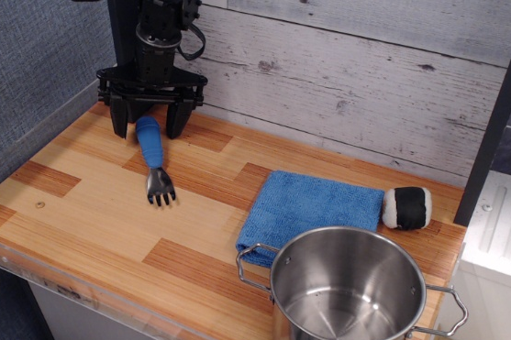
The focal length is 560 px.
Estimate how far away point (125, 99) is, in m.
0.523
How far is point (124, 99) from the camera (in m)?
0.523
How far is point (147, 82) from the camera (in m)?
0.516
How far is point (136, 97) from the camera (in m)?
0.535
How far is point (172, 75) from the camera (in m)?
0.533
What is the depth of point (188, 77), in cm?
53.6
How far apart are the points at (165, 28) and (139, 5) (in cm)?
3.1
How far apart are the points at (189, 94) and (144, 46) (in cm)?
7.4
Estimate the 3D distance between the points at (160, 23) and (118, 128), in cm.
11.9
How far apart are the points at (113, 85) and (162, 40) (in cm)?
7.0
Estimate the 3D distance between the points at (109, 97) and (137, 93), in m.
0.026
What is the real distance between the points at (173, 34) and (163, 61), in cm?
2.8
